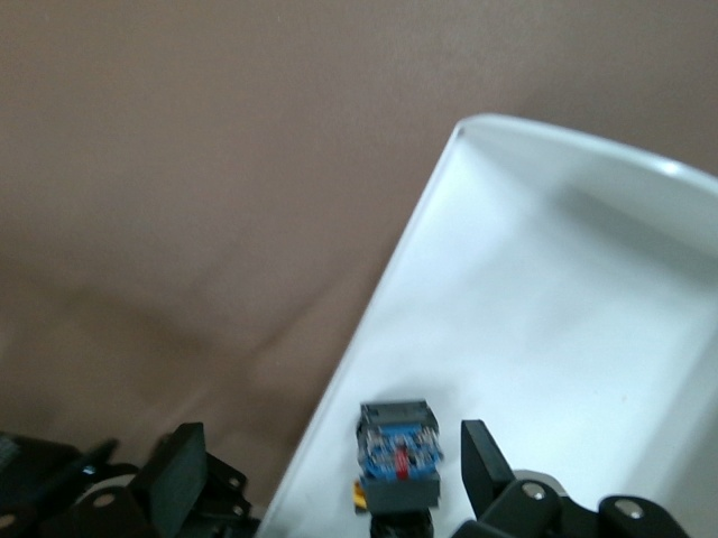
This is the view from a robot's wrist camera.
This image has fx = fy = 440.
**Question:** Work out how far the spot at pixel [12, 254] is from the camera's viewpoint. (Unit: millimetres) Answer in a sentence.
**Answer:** In camera coordinates, the spot at pixel [12, 254] has a depth of 304 millimetres.

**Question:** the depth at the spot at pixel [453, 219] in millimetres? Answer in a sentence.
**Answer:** Along the camera's viewing axis, the spot at pixel [453, 219] is 269 millimetres out.

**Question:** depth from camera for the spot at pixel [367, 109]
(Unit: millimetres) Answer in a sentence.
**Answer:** The camera sees the spot at pixel [367, 109] at a depth of 290 millimetres.

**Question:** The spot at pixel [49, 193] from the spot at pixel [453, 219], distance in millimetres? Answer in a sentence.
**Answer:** A straight line from the spot at pixel [49, 193] to the spot at pixel [453, 219] would be 276 millimetres long.

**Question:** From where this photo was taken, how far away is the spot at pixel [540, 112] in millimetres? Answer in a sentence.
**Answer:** The camera is separated from the spot at pixel [540, 112] by 288 millimetres.

